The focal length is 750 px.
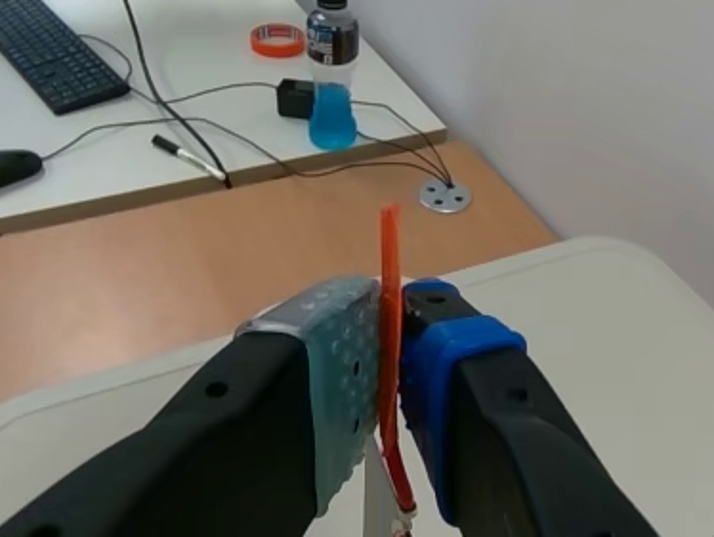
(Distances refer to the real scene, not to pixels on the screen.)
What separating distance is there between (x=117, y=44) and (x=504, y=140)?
668mm

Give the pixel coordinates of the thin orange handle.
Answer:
(388,283)

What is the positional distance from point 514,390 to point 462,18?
3.369 ft

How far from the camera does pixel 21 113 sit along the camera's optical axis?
3.699 ft

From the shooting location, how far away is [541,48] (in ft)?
2.933

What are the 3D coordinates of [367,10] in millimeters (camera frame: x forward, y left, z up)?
(1326, -21, 450)

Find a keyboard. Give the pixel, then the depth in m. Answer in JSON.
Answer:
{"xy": [50, 44], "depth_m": 1.245}

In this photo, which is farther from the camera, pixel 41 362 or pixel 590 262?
pixel 41 362

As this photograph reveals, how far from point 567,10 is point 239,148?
48.3cm

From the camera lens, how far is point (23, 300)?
866 mm

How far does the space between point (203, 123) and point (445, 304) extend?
3.447 feet

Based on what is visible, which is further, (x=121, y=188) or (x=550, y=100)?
(x=121, y=188)

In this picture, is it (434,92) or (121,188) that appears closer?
(121,188)

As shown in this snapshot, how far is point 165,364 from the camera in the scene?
52.0cm

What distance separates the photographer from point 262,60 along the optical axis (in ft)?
4.155

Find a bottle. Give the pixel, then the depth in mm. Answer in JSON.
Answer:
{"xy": [335, 96], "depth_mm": 1053}

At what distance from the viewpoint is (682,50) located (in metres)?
0.690

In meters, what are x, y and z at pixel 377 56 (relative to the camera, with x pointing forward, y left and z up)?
(1.284, -0.037, 0.359)

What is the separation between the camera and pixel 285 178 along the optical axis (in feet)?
3.424

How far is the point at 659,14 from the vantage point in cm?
70.7
